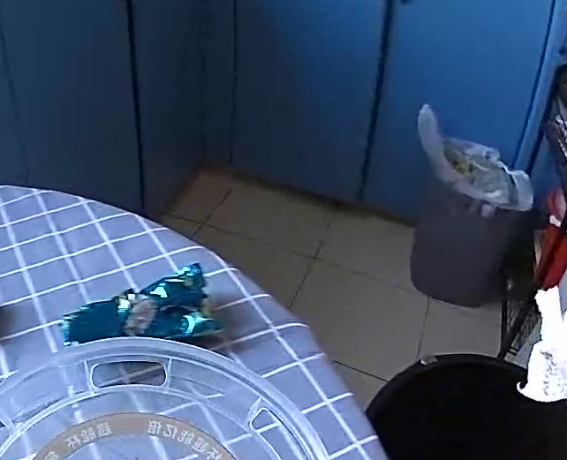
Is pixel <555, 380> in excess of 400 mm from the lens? No.
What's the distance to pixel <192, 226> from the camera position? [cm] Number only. 139.4
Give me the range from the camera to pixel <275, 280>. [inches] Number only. 49.8
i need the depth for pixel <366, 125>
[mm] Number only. 1385
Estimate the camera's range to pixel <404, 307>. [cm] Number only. 125.7
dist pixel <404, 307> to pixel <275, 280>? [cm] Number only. 31.3
